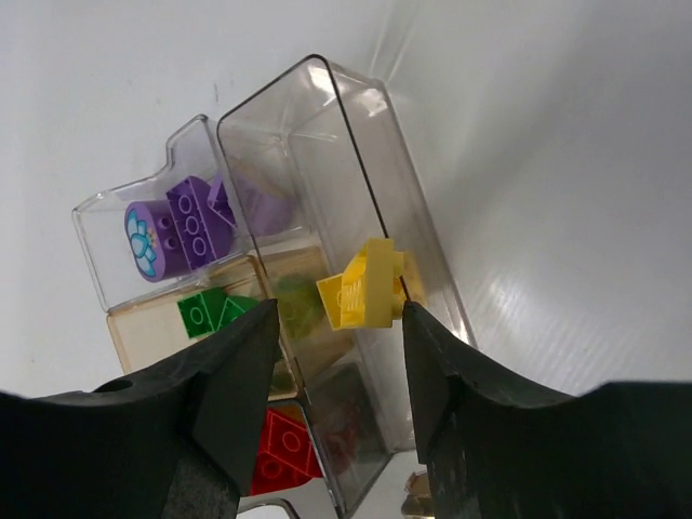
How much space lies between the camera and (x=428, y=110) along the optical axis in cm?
23.1

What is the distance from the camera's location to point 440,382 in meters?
0.083

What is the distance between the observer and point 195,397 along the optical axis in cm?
7.5

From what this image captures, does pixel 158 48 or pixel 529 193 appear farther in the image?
pixel 158 48

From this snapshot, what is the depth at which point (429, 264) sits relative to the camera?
245mm

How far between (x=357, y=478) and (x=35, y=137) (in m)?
0.468

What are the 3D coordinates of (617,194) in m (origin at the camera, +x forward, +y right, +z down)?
(0.194, 0.121, -0.029)

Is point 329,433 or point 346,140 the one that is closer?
point 329,433

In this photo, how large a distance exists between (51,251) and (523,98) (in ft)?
1.625

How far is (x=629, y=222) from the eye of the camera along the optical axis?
7.64 inches

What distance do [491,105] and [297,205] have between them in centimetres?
13.0

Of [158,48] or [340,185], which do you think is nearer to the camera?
[340,185]

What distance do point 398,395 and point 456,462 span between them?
0.675 feet

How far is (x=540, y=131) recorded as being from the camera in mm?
206

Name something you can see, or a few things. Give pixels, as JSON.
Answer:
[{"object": "organizer box", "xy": [357, 151]}]

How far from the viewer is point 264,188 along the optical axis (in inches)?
9.79

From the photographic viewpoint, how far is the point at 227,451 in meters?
0.093

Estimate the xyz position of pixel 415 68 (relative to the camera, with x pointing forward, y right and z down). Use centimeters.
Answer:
(23.1, 3.3, -10.3)
